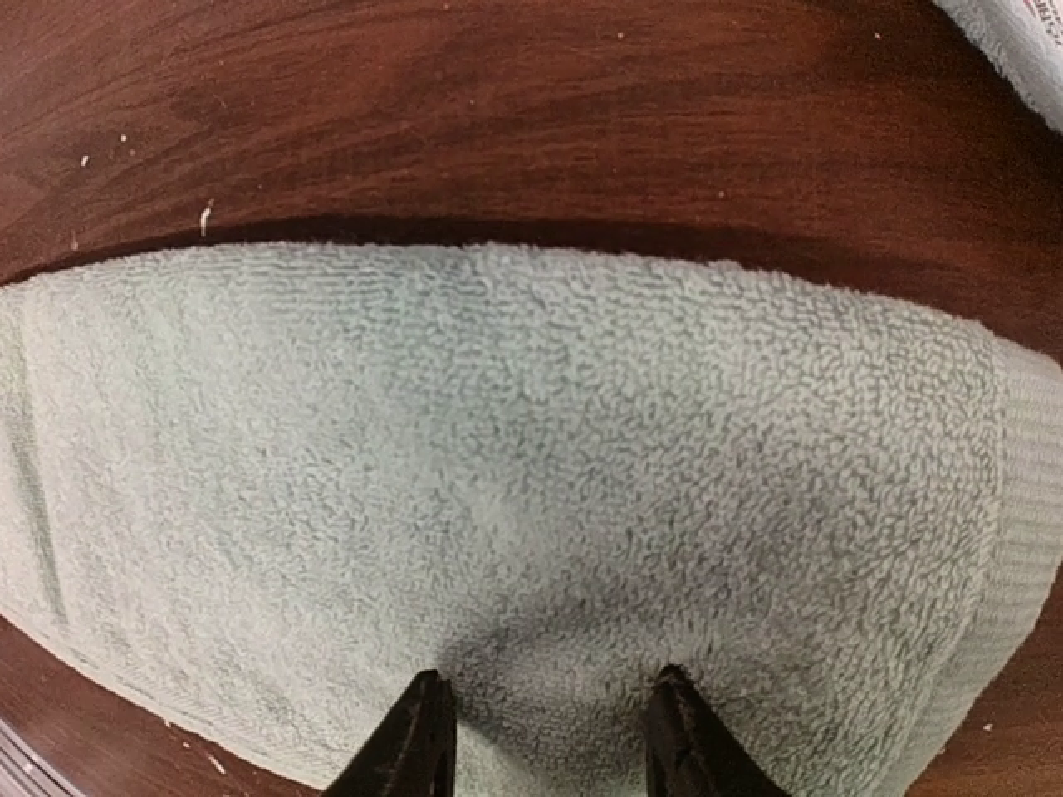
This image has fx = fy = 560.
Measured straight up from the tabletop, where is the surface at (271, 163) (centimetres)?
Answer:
approximately 0.0 centimetres
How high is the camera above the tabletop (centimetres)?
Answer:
approximately 9.2 centimetres
